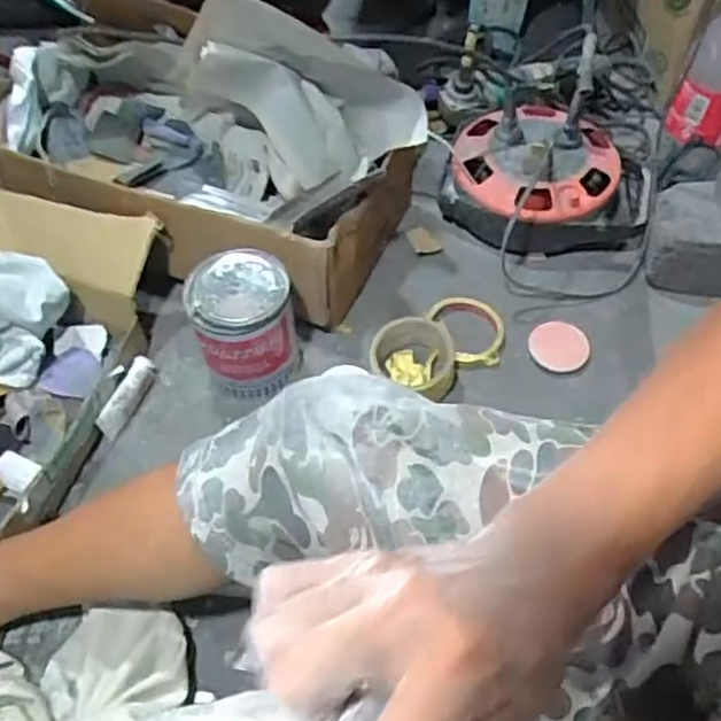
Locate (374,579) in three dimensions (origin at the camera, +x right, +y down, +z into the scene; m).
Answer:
(0.005, 0.076, 0.259)

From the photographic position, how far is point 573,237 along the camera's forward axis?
2.906 ft

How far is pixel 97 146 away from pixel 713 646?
0.874 metres

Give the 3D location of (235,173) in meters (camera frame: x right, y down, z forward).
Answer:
(-0.156, -0.233, 0.926)

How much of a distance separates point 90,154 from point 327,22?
0.436m

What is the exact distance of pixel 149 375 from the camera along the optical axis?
2.682 ft

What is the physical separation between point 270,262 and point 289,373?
0.443ft

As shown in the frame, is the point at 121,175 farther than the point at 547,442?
Yes

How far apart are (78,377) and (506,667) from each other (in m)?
0.649

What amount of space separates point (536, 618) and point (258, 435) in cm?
28.2

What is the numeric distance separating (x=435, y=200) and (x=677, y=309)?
334 mm

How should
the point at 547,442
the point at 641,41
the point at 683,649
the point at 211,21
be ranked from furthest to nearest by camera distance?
1. the point at 641,41
2. the point at 211,21
3. the point at 547,442
4. the point at 683,649

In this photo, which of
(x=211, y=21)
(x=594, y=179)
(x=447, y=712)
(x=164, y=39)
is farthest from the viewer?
(x=594, y=179)

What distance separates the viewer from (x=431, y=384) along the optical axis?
0.783 metres

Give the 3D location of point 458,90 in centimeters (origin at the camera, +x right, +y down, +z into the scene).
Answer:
(13.2, -36.4, 99.5)

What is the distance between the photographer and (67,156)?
2.953ft

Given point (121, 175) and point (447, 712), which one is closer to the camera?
point (447, 712)

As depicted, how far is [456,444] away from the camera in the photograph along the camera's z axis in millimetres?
462

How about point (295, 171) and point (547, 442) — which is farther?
point (295, 171)

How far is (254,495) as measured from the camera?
19.42 inches

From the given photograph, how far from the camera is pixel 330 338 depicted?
0.861 metres

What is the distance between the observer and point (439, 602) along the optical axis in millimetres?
247

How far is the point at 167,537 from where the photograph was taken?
0.543 metres
